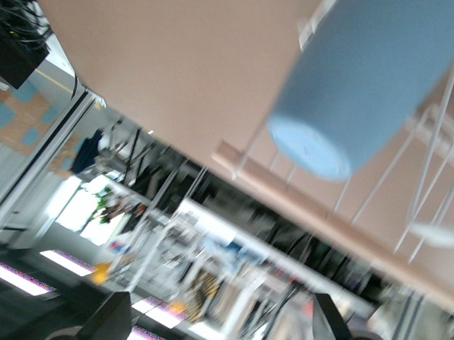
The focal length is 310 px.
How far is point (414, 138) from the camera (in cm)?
35.0
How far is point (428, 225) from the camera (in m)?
0.18
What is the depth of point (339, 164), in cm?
15.2
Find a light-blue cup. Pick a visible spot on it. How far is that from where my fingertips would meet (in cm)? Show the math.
Where the fingertips would meet: at (222, 311), depth ≈ 16.4 cm
Light-blue cup: at (373, 79), depth ≈ 14.2 cm
Forward = object depth - fingertip depth = 14.2 - 16.4 = -2.2 cm
Right of the fingertips ≈ 7.2 cm
Down from the fingertips ≈ -11.6 cm
Straight-line distance = sqrt(forward^2 + right^2 + down^2) = sqrt((-2.2)^2 + 7.2^2 + (-11.6)^2) = 13.8 cm
